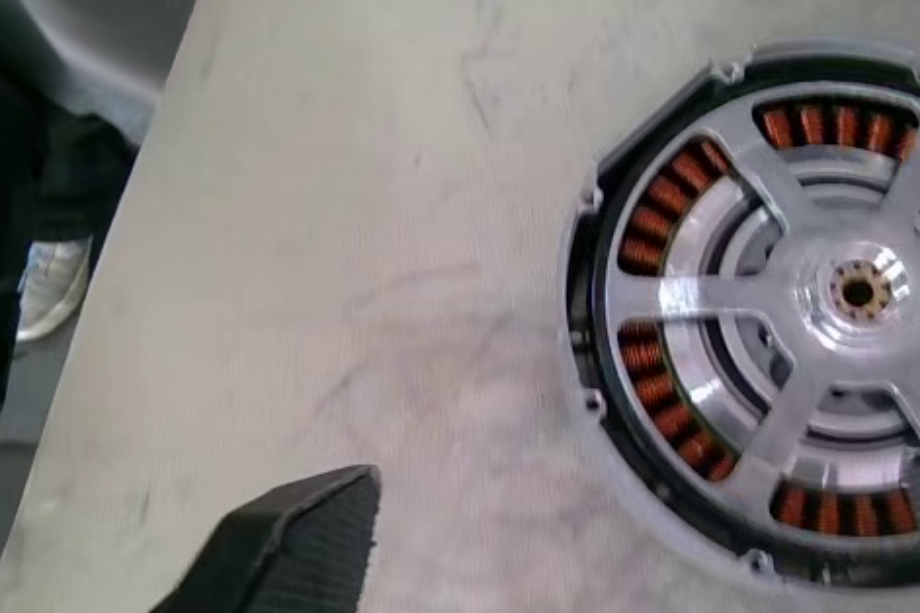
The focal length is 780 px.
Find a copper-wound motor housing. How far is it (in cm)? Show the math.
Position in the image: (840, 264)
Edge pixels: (840, 47), (840, 584)
Size in the image = 584 - 47 = 537 px
True size ≈ 9.2 cm
Depth = focal length * true size / size in the image = 780 * 9.2 / 537 = 13.4 cm
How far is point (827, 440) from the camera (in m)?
0.127
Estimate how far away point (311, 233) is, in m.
0.161
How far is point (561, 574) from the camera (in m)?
0.149
